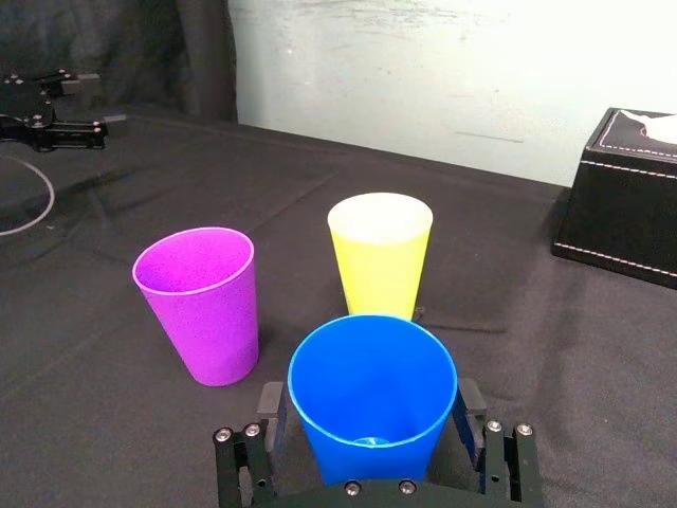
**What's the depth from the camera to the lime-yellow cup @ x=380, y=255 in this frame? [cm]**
about 23.4 cm

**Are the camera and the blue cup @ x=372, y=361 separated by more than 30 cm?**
no

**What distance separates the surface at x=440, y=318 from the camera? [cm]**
about 29.9 cm

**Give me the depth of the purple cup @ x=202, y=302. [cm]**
about 20.5 cm

